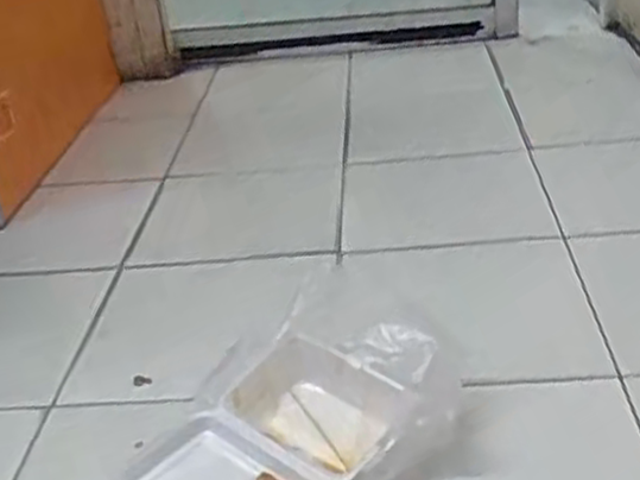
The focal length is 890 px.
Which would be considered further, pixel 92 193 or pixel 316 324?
pixel 92 193

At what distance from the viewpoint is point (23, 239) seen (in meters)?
1.399

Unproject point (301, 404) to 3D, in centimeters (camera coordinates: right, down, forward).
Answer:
(-1.8, 15.9, 86.7)

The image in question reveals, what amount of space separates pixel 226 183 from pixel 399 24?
83.8 cm

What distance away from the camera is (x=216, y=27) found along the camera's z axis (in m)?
2.080

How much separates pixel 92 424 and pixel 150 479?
0.446 ft

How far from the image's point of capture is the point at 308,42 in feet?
6.823

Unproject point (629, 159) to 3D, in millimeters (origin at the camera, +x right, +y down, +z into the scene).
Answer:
(486, -126, 1389)

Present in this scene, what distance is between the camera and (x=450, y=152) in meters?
1.459

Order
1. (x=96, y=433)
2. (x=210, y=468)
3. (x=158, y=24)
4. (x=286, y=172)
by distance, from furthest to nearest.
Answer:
(x=158, y=24), (x=286, y=172), (x=96, y=433), (x=210, y=468)

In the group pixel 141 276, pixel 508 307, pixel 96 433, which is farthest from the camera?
pixel 141 276

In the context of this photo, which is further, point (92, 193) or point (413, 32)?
point (413, 32)

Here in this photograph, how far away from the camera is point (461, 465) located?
80.3cm

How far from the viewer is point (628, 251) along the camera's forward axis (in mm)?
1169

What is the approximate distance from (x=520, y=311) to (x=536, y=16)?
1337mm

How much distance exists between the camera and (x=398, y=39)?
2016 mm

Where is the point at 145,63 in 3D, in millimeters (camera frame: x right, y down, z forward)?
(-377, -381, 1938)

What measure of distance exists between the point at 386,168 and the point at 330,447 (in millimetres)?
652

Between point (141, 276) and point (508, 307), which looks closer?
point (508, 307)

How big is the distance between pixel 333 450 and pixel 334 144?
0.866 metres

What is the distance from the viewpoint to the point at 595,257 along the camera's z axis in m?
1.153

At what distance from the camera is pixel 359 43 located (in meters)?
2.017

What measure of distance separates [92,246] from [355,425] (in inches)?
29.84
